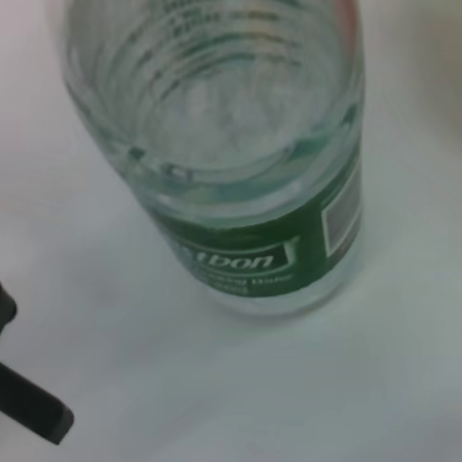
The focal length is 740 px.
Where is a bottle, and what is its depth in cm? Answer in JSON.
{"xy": [243, 178], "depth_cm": 14.4}
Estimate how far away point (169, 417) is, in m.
0.23
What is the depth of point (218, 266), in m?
0.19
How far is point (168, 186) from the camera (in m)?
0.15
